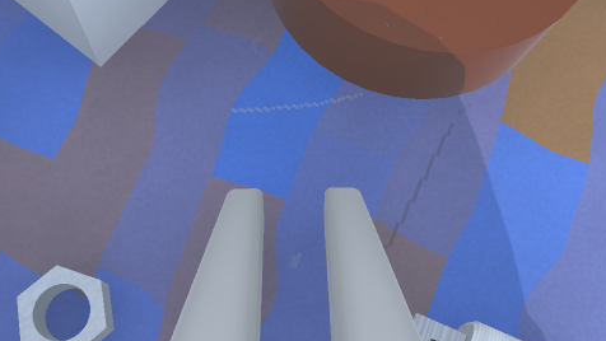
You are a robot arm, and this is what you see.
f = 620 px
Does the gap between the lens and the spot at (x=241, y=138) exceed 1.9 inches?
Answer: yep
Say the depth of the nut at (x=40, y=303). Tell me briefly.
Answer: 3.8 inches, roughly.
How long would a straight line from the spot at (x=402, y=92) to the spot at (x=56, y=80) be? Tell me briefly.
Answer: About 2.6 inches, straight-line.
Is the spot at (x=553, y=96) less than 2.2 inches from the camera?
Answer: nope
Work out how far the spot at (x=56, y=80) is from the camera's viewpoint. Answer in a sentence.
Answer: The depth is 4.5 inches.
